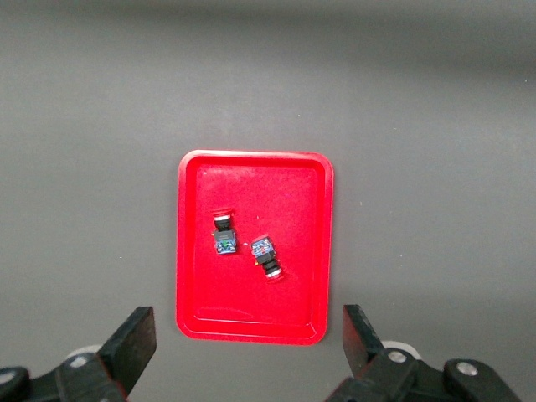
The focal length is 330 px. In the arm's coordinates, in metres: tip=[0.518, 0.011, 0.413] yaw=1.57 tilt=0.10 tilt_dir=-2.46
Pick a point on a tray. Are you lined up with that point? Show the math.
Tray: at (276, 194)
Going straight down, the gripper lands at: (280, 237)
Offset right in the image ≈ -0.006 m
Offset up in the image ≈ 0.076 m
Image right, in the arm's axes = (cos(yaw), sin(yaw)) = (cos(1.57), sin(1.57)) = (0.001, 1.000)
Image up, in the arm's axes = (-sin(yaw), cos(yaw)) = (-1.000, 0.001)
Move = offset right · image right + offset up · image up = -0.006 · (0.001, 1.000) + 0.076 · (-1.000, 0.001) = (-0.076, -0.006) m
Goal = tip + move = (0.518, 0.011) + (-0.076, -0.006) = (0.442, 0.005) m
Distance to move = √((-0.076)² + (-0.006)²) = 0.076 m
Lined up (within 0.02 m)? 0.076 ≥ 0.02, so no
